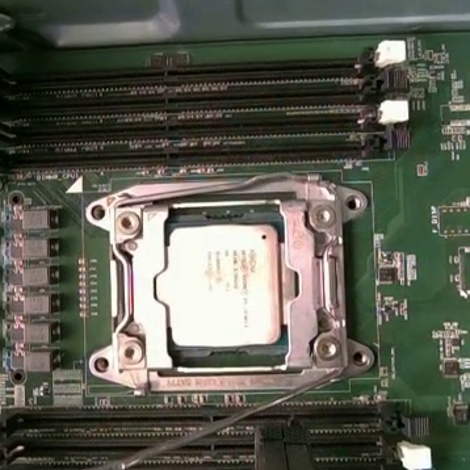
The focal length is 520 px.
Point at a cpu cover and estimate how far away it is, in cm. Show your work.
Position in the image: (319, 284)
Edge pixels: (111, 287), (343, 281)
Size in pixels = sqrt((343 - 111)**2 + (287 - 281)**2) = 232 px
Physical size ~ 8.3 cm
Distance from the camera = focal length * physical size / size in pixels = 520 * 8.3 / 232 = 18.6 cm
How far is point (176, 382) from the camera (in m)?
0.188
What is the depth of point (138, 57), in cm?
19.6
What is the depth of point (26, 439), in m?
0.187
